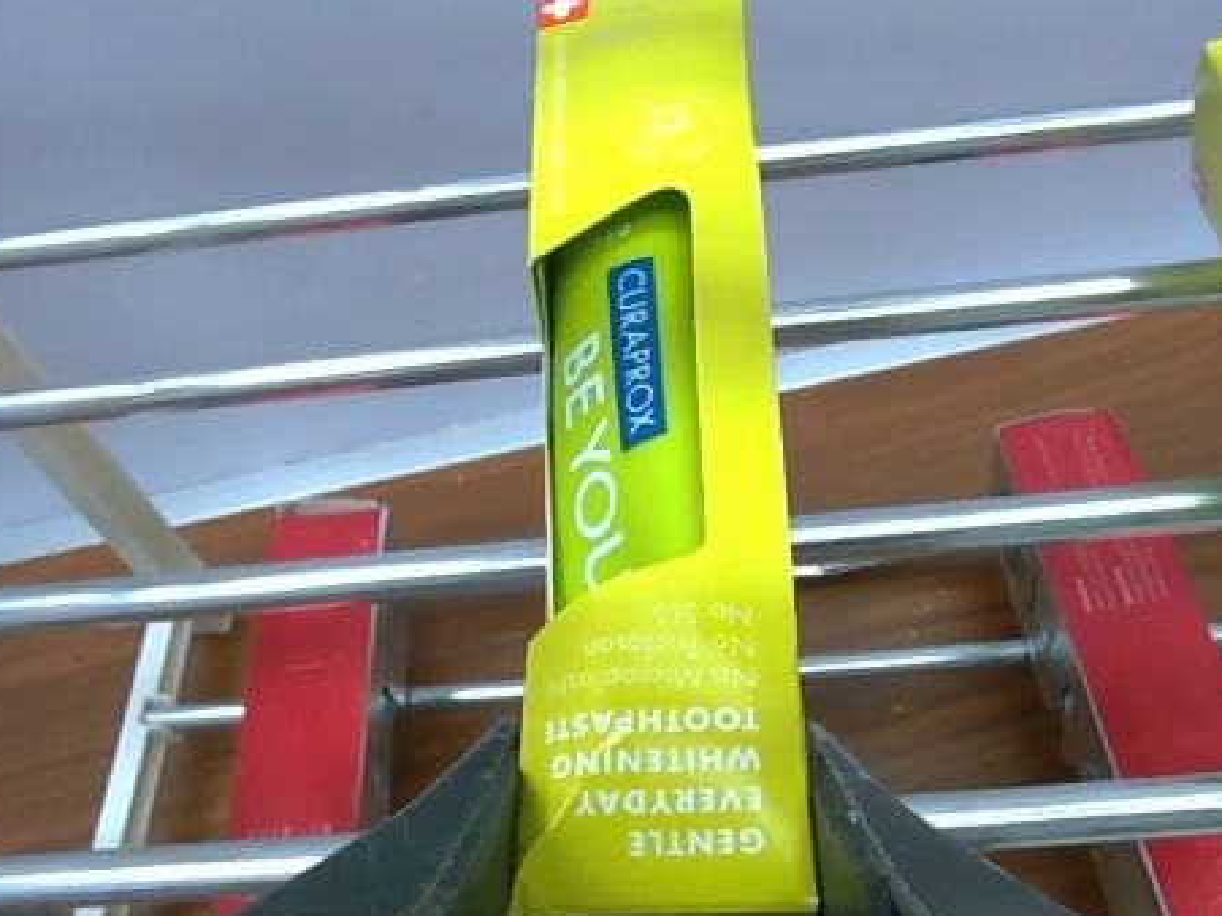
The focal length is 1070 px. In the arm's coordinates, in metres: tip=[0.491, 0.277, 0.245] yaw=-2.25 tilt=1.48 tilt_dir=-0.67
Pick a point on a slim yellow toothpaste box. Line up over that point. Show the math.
Slim yellow toothpaste box: pixel (648, 470)
Spot straight below the gripper: (664, 746)
Offset right in the image ~ 0.001 m
Offset up in the image ~ 0.027 m
Image right, in the arm's axes = (cos(yaw), sin(yaw)) = (cos(-2.25), sin(-2.25)) = (-0.628, -0.778)
Image up, in the arm's axes = (-sin(yaw), cos(yaw)) = (0.778, -0.628)
Move = offset right * image right + offset up * image up = 0.001 * (-0.628, -0.778) + 0.027 * (0.778, -0.628) = (0.020, -0.018) m
Target = tip + move = (0.491, 0.277) + (0.020, -0.018) = (0.511, 0.259) m
Distance to move = sqrt(0.020**2 + (-0.018)**2) = 0.027 m
Lined up before moving (within 0.02 m)? 0.027 >= 0.02, so no
